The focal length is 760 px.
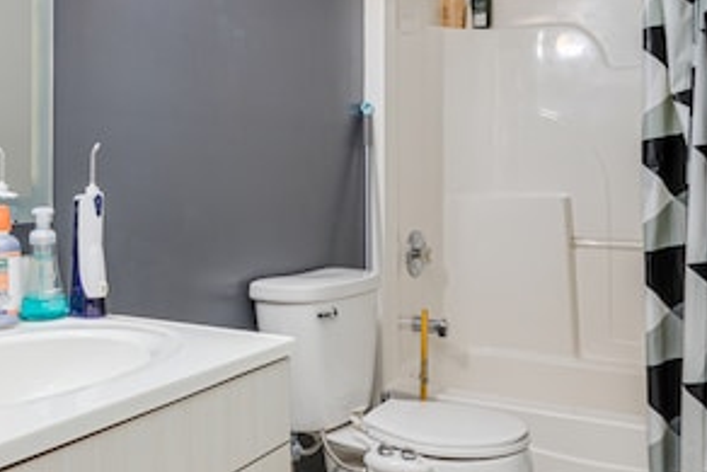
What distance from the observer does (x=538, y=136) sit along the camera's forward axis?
2994 mm

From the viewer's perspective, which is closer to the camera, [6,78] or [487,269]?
[6,78]

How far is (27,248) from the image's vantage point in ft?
4.65

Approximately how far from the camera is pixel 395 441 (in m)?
1.95

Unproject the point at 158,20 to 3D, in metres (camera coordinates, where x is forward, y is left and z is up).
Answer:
(1.67, 0.44, 0.49)

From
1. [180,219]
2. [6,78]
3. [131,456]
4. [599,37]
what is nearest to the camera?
[131,456]

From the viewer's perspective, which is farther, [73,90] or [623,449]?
[623,449]

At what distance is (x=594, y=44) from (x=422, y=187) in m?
0.86

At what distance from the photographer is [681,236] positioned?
222 centimetres

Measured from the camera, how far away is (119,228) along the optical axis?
5.31ft

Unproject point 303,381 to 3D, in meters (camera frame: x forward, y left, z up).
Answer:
(2.02, 0.13, -0.37)

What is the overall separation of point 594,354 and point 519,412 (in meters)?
0.57

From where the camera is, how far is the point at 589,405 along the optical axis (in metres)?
2.86

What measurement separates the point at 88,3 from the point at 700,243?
66.2 inches

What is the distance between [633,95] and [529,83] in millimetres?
386

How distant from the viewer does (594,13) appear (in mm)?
2852

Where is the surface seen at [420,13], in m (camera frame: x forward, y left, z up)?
(2.82, -0.25, 0.85)

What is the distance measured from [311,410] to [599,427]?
37.0 inches

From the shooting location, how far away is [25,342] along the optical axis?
125 cm

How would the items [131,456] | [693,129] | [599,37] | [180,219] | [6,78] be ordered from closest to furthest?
1. [131,456]
2. [6,78]
3. [180,219]
4. [693,129]
5. [599,37]

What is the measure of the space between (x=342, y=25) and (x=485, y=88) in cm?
85

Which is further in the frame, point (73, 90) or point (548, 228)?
point (548, 228)

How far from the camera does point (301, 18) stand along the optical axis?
7.16ft
